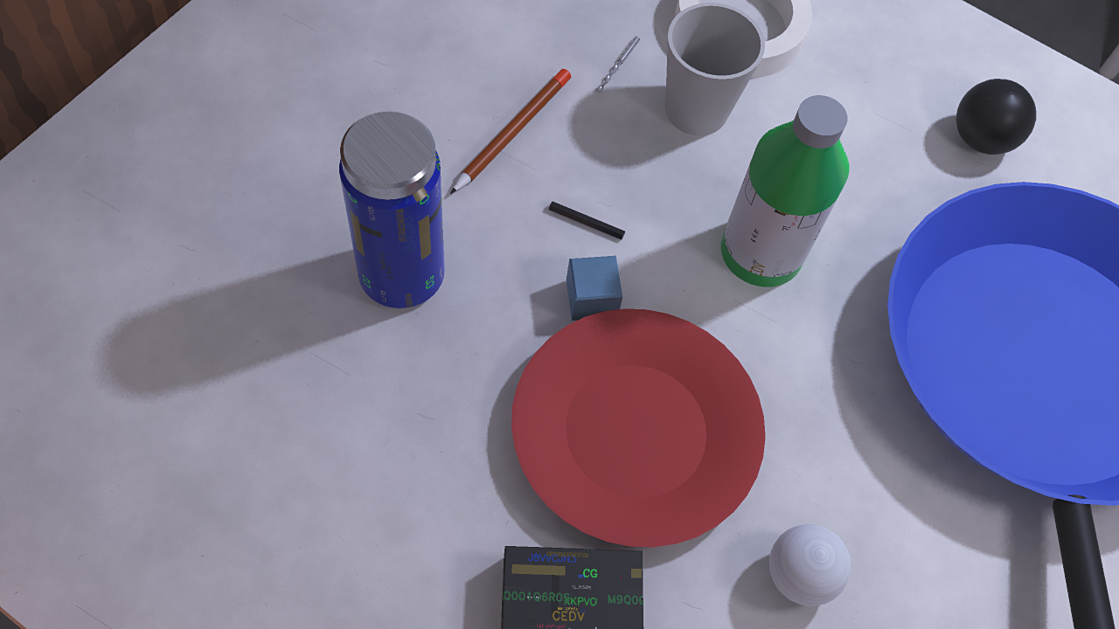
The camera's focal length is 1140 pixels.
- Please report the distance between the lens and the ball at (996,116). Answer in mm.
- 837 millimetres.
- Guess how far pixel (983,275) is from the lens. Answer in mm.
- Close to 827 millimetres.
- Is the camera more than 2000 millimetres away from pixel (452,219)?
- No
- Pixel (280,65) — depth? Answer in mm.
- Looks like 874 millimetres.
